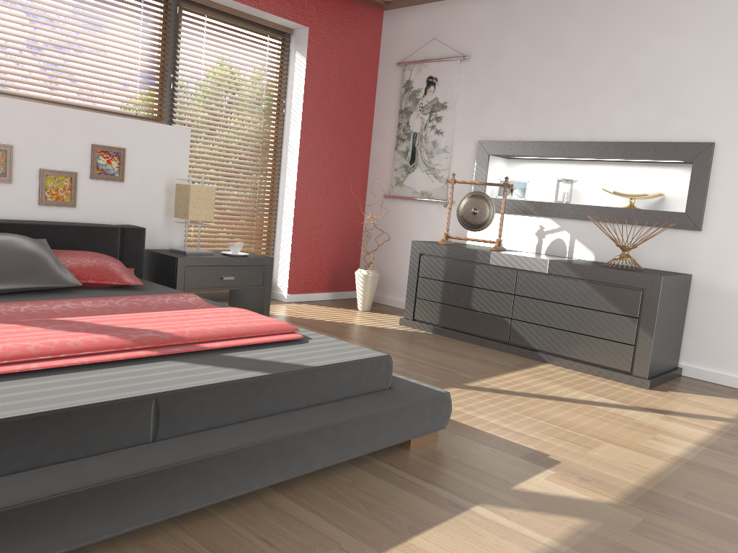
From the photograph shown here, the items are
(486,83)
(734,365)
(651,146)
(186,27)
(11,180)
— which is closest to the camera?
(11,180)

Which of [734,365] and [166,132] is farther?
[166,132]

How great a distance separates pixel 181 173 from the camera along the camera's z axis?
13.5 ft

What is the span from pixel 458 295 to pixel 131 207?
214 cm

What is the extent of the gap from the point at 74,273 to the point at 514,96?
3.13 meters

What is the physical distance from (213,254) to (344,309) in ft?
4.19

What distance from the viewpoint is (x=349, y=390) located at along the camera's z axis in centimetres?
214

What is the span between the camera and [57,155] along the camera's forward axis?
11.6 feet

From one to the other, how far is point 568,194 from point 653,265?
2.73ft

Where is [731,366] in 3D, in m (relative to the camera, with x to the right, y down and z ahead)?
(2.06, 0.51, 3.63)

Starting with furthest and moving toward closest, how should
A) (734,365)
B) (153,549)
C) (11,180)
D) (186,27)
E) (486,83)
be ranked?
1. (486,83)
2. (186,27)
3. (734,365)
4. (11,180)
5. (153,549)

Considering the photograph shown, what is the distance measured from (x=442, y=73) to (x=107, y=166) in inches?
102

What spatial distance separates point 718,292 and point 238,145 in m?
3.33

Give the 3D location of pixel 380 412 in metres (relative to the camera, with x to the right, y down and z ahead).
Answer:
(0.04, 0.44, 2.04)

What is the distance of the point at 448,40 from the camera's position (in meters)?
4.91

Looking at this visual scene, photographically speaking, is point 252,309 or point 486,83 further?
point 486,83

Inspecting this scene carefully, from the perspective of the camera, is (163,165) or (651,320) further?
(163,165)

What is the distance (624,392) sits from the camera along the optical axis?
10.7 ft

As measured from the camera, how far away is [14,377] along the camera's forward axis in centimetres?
164

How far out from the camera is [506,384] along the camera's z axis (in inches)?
127

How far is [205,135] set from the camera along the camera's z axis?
4.52 metres

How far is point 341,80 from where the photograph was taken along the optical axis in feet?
16.8

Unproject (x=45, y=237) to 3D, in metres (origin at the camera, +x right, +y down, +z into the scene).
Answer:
(-1.71, -0.20, 3.38)
